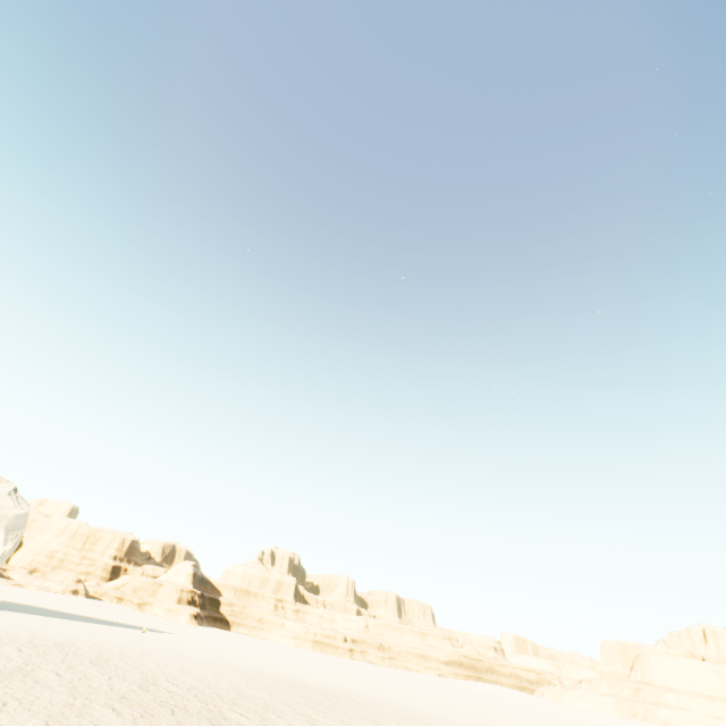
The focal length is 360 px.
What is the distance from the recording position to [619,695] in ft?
188

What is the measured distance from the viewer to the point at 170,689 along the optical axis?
37.6 feet

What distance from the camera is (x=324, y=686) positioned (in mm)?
20625

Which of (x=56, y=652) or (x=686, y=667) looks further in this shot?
(x=686, y=667)

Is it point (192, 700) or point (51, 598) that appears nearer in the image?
point (192, 700)

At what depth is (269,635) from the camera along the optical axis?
7438cm

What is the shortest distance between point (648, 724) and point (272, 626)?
64487mm

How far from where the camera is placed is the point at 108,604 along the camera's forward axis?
53.2 metres

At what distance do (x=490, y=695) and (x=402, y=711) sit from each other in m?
50.3

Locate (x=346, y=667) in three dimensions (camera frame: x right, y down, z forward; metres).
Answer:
(-1.95, 36.18, 43.12)

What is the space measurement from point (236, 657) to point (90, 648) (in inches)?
541

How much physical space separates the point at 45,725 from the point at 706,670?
8817 centimetres

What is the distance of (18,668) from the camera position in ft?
32.2

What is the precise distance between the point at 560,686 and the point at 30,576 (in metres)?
91.7

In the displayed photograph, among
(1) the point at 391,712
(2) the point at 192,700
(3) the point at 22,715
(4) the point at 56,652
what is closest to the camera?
(3) the point at 22,715

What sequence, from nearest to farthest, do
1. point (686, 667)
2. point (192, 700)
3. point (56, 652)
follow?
point (192, 700), point (56, 652), point (686, 667)

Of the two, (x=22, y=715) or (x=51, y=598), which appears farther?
(x=51, y=598)

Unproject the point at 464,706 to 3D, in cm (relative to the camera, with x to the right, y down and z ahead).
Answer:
(783, 2647, 2800)

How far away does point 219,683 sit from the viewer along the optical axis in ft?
47.0

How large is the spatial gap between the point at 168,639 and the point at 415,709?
19959 millimetres

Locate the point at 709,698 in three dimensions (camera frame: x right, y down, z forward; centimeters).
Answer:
(5048, 4883, 5288)

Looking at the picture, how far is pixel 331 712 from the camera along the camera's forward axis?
1348cm

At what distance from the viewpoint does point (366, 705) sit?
17.4 meters
